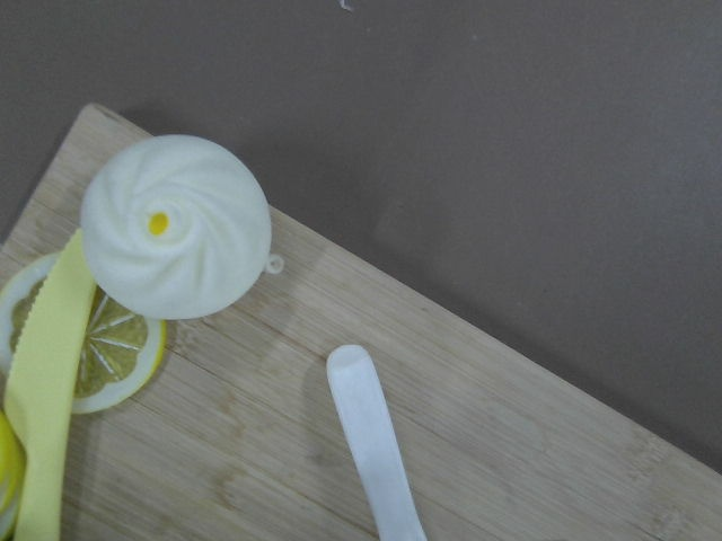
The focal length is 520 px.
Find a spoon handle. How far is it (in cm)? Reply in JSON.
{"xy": [354, 382], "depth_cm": 18.0}
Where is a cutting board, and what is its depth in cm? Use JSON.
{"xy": [229, 450], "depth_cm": 19.1}
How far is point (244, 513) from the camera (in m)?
0.19
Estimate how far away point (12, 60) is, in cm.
19.5
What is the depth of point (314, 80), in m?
0.20
